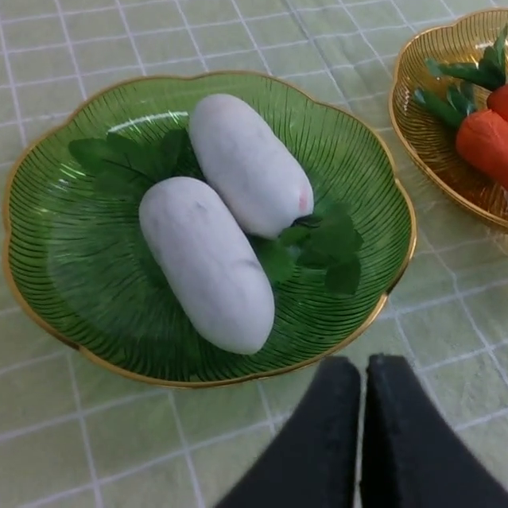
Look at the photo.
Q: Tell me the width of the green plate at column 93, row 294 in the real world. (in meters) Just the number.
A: 0.244
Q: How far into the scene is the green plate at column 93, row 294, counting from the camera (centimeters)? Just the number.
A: 43.8
